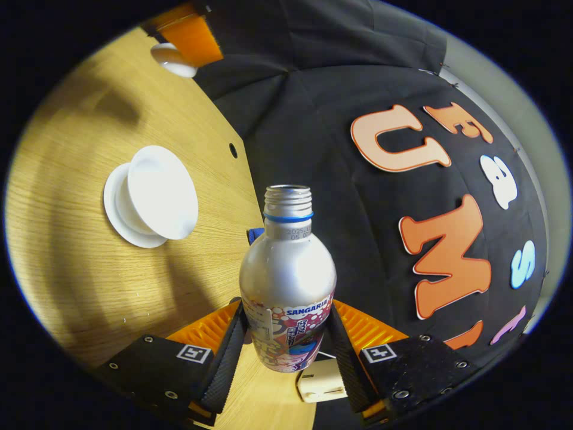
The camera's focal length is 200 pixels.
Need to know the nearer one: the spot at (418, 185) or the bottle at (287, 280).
the bottle at (287, 280)
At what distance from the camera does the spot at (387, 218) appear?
459 millimetres
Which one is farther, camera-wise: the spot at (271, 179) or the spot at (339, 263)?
the spot at (271, 179)
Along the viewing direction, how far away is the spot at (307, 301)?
92 millimetres
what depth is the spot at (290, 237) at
99 millimetres
